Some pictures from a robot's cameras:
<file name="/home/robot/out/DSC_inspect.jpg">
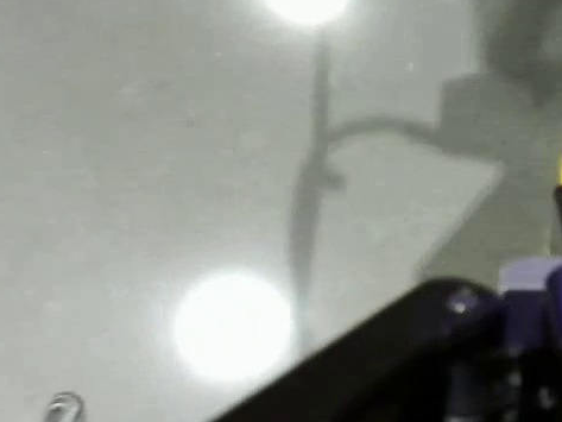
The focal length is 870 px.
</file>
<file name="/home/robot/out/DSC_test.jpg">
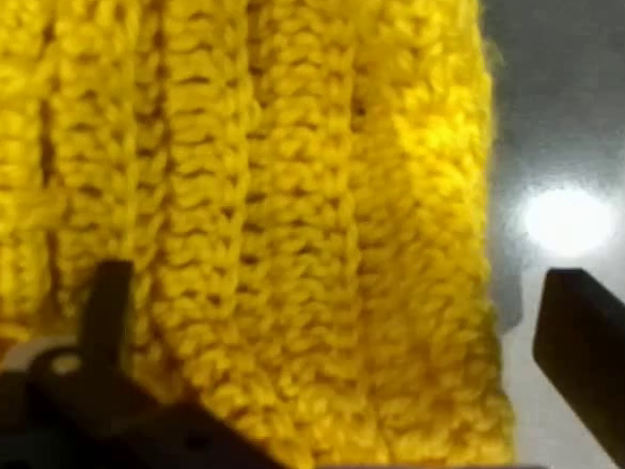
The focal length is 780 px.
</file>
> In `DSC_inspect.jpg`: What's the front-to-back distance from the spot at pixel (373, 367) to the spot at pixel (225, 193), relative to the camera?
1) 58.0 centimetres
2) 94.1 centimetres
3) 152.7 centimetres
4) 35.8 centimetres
4
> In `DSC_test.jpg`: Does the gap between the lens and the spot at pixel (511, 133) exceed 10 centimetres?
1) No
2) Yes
2
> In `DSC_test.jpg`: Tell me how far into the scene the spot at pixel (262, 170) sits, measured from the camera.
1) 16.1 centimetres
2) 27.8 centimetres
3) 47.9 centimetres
1
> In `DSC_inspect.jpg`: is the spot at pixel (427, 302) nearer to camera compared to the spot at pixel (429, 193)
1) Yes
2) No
1
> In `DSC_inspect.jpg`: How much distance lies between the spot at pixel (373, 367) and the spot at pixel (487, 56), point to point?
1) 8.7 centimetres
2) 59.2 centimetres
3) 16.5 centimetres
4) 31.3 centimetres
4
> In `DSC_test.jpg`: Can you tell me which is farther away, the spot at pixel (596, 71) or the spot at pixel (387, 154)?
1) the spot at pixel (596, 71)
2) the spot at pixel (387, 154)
1
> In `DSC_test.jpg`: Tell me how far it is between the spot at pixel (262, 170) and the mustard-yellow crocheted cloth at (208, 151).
1.2 centimetres
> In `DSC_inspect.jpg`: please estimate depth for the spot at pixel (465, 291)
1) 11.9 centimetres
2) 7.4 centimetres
1
